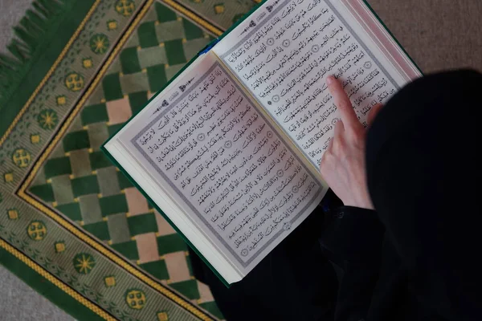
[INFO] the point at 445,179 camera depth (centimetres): 55.9
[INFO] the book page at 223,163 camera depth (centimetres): 74.8
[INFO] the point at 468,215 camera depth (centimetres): 55.2
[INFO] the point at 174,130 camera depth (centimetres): 72.5
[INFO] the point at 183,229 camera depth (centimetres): 74.5
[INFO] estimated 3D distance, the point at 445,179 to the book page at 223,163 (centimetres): 28.1
